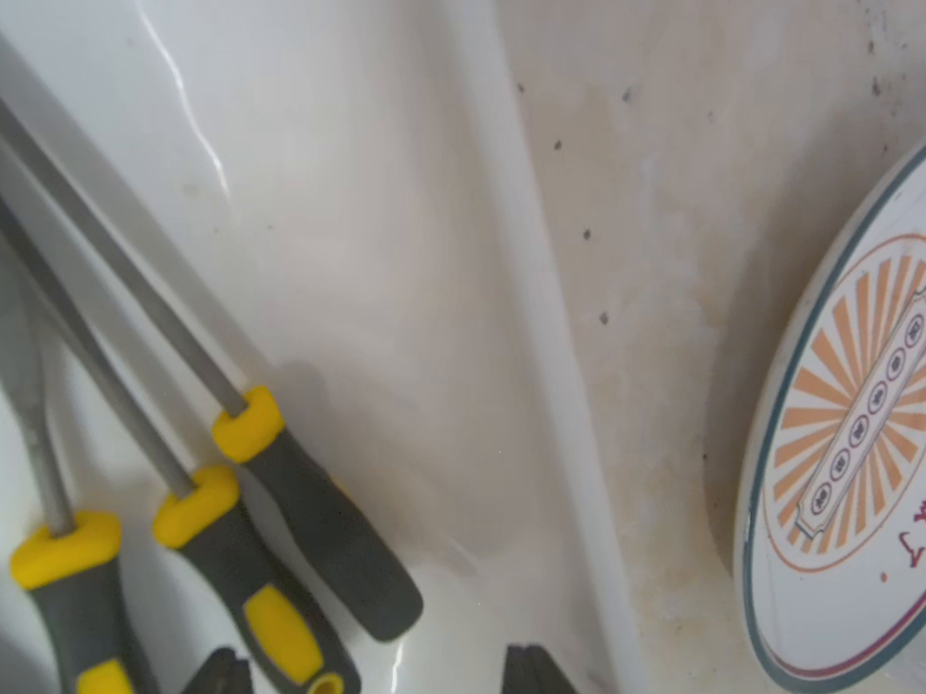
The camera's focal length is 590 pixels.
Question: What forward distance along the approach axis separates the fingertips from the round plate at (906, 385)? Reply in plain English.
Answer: The remaining forward travel before the fingers are even with the round plate at (906, 385) is 12.7 cm.

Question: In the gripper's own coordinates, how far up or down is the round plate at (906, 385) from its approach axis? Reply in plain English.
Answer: The gripper's vertical error to the round plate at (906, 385), expressed in its own frame, is 3.4 cm down.

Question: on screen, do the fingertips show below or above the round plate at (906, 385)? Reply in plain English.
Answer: In the shot, the fingertips are below the round plate at (906, 385).

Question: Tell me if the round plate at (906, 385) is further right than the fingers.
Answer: Yep.

